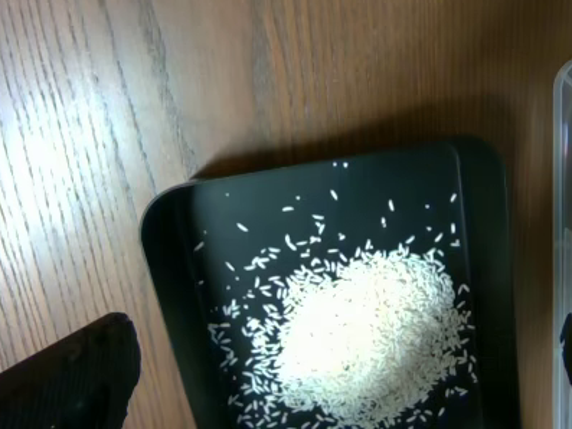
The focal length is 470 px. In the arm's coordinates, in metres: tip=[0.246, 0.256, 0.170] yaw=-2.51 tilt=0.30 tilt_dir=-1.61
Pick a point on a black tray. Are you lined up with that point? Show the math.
Black tray: at (412, 177)
Spot straight below the gripper: (288, 159)
Offset right in the picture: about 0.073 m
Offset up in the picture: about -0.012 m
Picture right, in the arm's axes = (cos(yaw), sin(yaw)) = (cos(-2.51), sin(-2.51)) = (-0.807, -0.590)
Picture up, in the arm's axes = (-sin(yaw), cos(yaw)) = (0.590, -0.807)
Move = offset right * picture right + offset up * picture up = 0.073 * (-0.807, -0.590) + (-0.012) * (0.590, -0.807) = (-0.066, -0.033) m
Target = tip + move = (0.246, 0.256) + (-0.066, -0.033) = (0.180, 0.223) m
Distance to move = sqrt((-0.066)^2 + (-0.033)^2) = 0.074 m
Lined up (within 0.02 m)? 0.074 >= 0.02, so no
